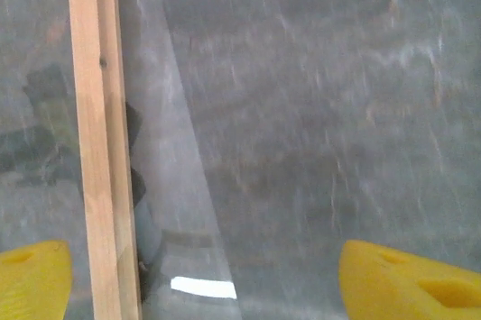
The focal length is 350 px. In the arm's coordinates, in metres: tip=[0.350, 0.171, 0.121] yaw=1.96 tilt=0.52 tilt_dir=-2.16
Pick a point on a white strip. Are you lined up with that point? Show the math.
White strip: at (203, 288)
Where the gripper would land: (262, 183)
Offset right in the image ≈ -0.034 m
Offset up in the image ≈ -0.064 m
Image right, in the arm's axes = (cos(yaw), sin(yaw)) = (cos(1.96), sin(1.96)) = (-0.379, 0.925)
Image up, in the arm's axes = (-sin(yaw), cos(yaw)) = (-0.925, -0.379)
Move = offset right · image right + offset up · image up = -0.034 · (-0.379, 0.925) + (-0.064) · (-0.925, -0.379) = (0.072, -0.007) m
New position = tip + move = (0.350, 0.171) + (0.072, -0.007) = (0.422, 0.164) m
Length of the move = √(0.072² + (-0.007)²) = 0.072 m
Lined up (within 0.02 m)? 0.072 ≥ 0.02, so no
